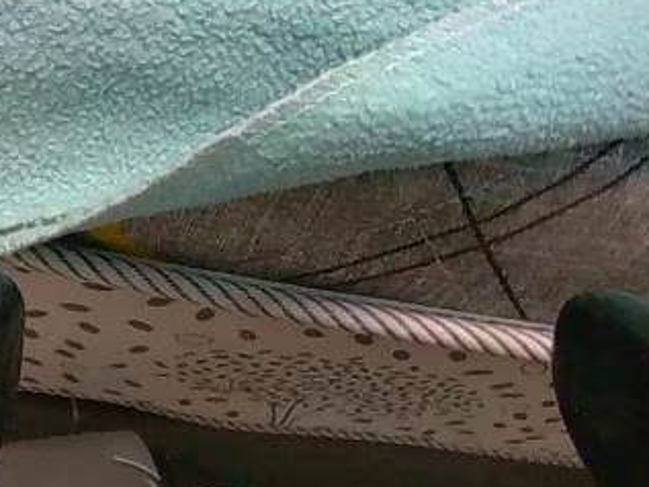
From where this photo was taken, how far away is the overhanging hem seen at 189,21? I'd estimate 144 mm.
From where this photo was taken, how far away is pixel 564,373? I'd estimate 105 mm.
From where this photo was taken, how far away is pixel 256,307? I'd estimate 191 mm.
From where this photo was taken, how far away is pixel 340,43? I'd estimate 151 mm.
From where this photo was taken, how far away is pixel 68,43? I'd estimate 139 mm.
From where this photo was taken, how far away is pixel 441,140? I'd estimate 156 mm.
